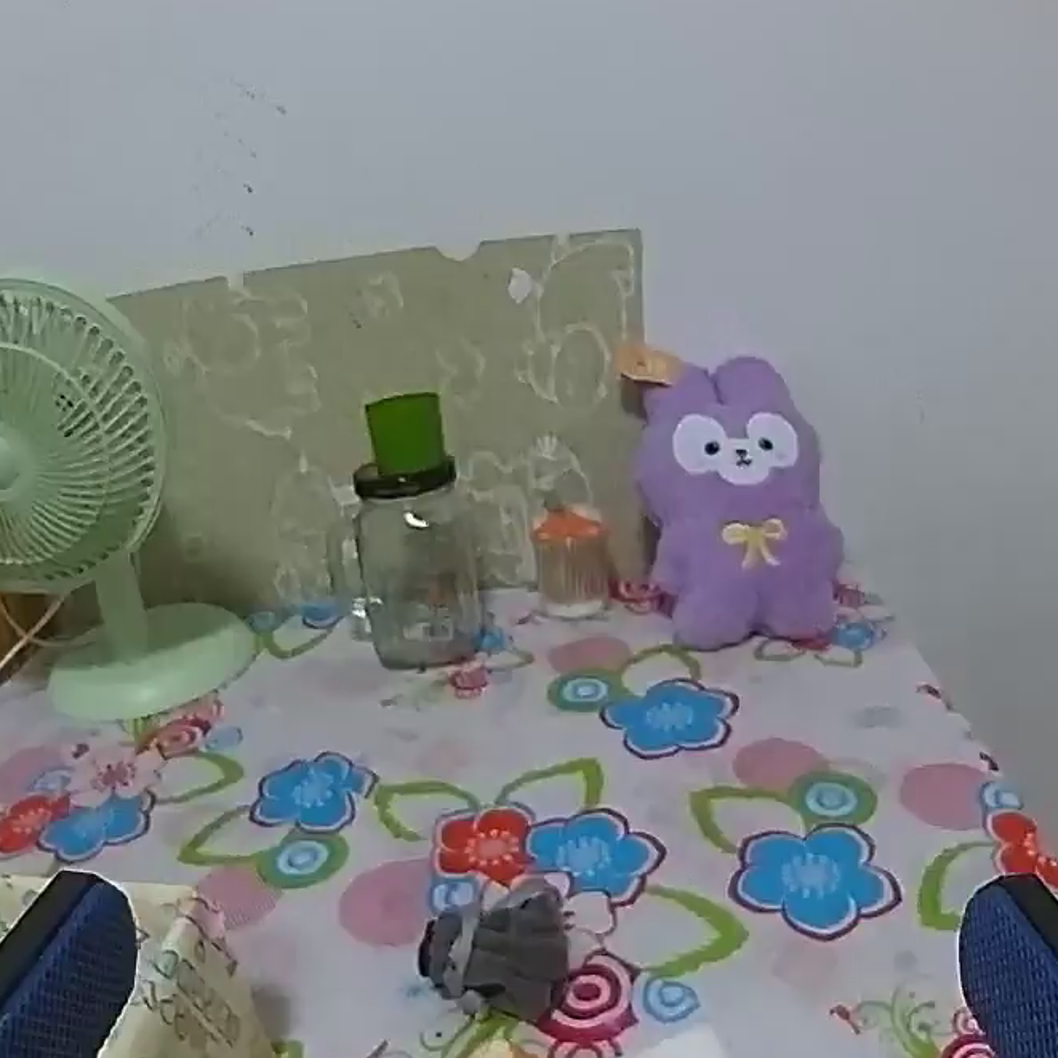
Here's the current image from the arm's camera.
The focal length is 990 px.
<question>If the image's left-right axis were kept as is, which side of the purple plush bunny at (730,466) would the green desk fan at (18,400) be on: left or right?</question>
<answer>Left</answer>
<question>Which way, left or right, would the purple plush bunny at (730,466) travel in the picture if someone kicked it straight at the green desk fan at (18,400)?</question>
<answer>Left</answer>
